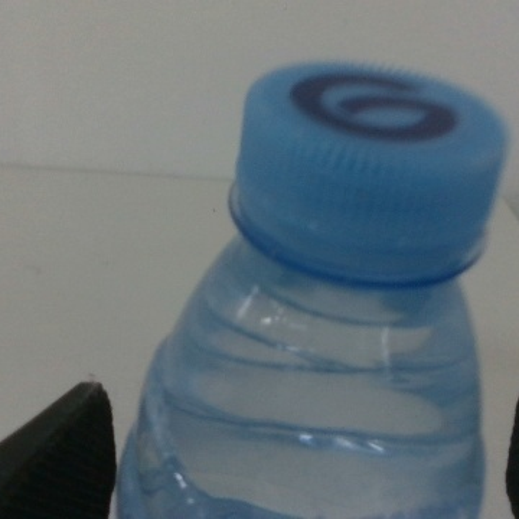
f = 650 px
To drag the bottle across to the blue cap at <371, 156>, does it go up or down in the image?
Up.
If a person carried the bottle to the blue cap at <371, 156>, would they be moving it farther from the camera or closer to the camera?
Farther.
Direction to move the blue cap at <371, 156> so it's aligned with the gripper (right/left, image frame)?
Left.
